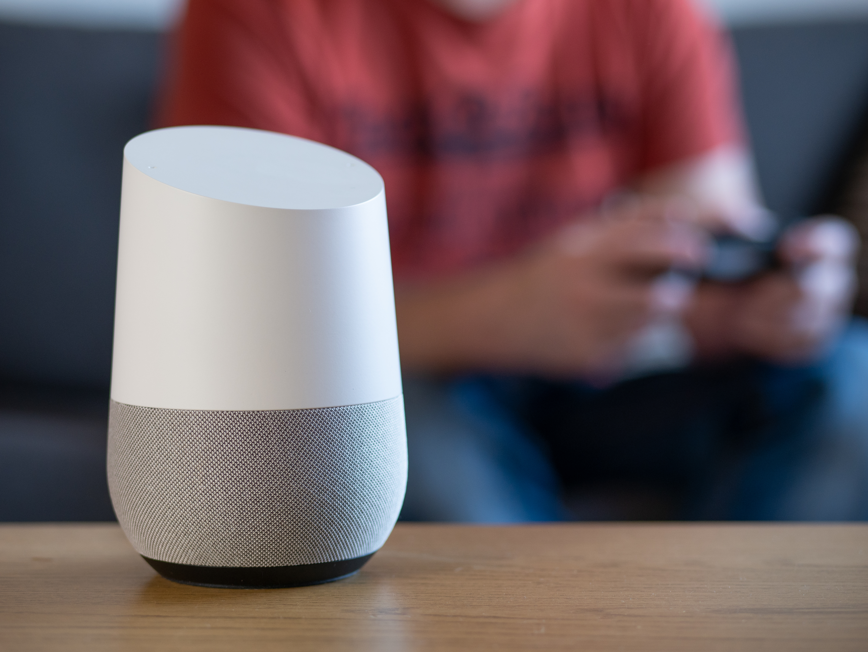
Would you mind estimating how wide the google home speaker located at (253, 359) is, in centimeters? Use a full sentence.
Measured across, the google home speaker located at (253, 359) comes to 8.9 cm.
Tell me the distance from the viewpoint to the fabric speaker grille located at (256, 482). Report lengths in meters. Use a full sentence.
The fabric speaker grille located at (256, 482) is at a depth of 0.386 m.
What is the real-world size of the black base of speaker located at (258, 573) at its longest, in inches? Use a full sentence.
The real-world length of the black base of speaker located at (258, 573) comes to approximately 2.8 in.
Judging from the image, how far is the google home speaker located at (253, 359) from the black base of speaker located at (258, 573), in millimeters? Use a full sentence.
The distance separating the google home speaker located at (253, 359) and the black base of speaker located at (258, 573) is roughly 71 mm.
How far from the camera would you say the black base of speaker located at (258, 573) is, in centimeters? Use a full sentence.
The estimated depth of the black base of speaker located at (258, 573) from the camera is 39.6 cm.
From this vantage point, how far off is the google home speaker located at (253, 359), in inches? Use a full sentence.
The camera sees the google home speaker located at (253, 359) at a depth of 15.0 in.
